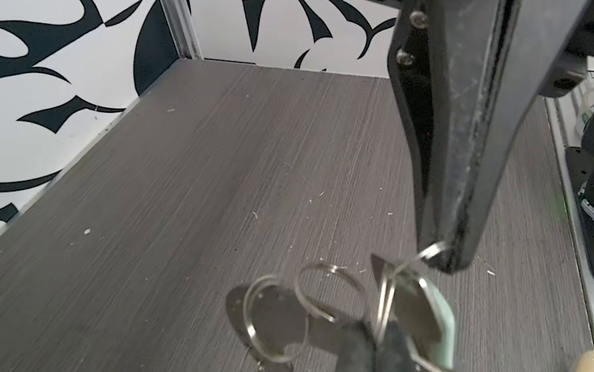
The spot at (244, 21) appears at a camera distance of 84 cm.
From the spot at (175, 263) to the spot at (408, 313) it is 47 cm.
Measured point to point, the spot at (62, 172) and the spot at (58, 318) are 27 cm apart.
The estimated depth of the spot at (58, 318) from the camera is 52 cm.
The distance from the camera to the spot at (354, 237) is 52 cm.
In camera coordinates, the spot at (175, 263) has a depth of 54 cm.
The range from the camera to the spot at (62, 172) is 71 cm.
